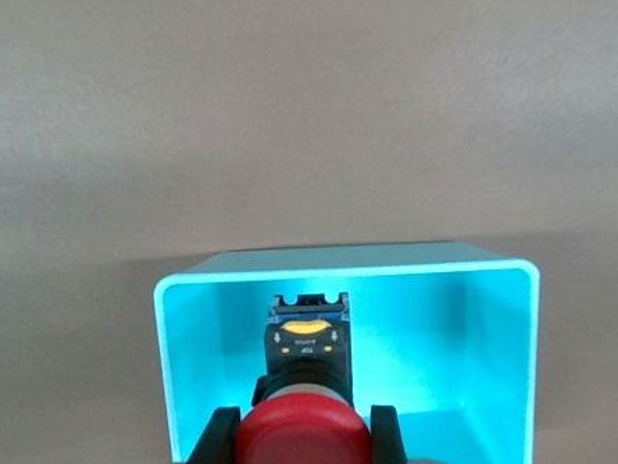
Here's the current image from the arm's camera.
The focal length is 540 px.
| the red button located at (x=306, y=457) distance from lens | 137 mm |
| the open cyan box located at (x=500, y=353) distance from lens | 230 mm |
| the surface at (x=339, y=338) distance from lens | 170 mm |
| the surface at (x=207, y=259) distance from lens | 268 mm |
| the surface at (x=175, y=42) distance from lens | 250 mm |
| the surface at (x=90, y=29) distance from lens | 249 mm |
